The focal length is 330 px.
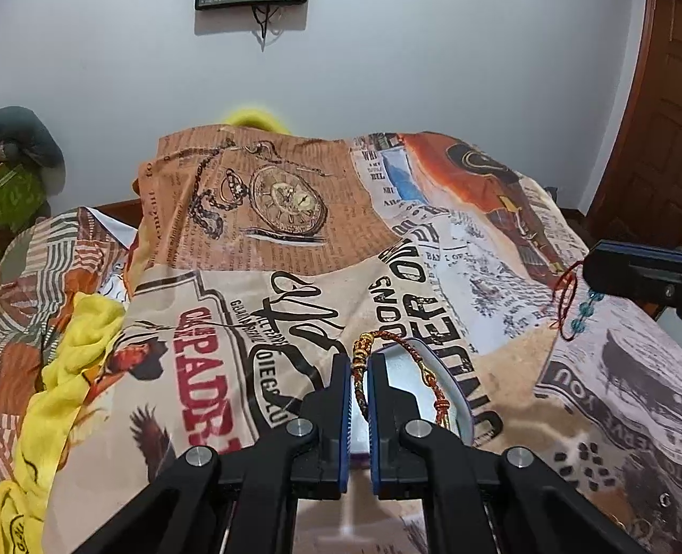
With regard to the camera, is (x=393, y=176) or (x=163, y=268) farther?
(x=393, y=176)

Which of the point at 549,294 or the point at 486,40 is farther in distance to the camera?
the point at 486,40

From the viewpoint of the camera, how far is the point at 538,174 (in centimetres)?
158.3

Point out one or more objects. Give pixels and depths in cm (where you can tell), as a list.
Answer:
- braided bracelet (362,352)
- heart tin (459,408): 19.5 cm

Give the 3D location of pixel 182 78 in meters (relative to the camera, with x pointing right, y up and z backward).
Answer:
(-0.618, 0.757, -0.973)

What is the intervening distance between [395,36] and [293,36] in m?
0.399

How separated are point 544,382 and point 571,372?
26 millimetres

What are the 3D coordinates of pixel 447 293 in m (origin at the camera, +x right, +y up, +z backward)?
(0.107, -0.016, -0.317)

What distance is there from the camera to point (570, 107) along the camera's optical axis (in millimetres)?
1299

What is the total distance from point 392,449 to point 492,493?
0.092 feet

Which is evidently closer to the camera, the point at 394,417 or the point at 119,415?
the point at 394,417

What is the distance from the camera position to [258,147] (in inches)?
19.96

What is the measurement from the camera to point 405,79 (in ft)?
3.790

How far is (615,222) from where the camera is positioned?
1471 mm

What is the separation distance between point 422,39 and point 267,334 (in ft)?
4.351

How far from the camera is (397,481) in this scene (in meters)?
0.064

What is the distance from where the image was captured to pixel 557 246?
46.4 cm

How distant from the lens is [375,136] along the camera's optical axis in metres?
0.731
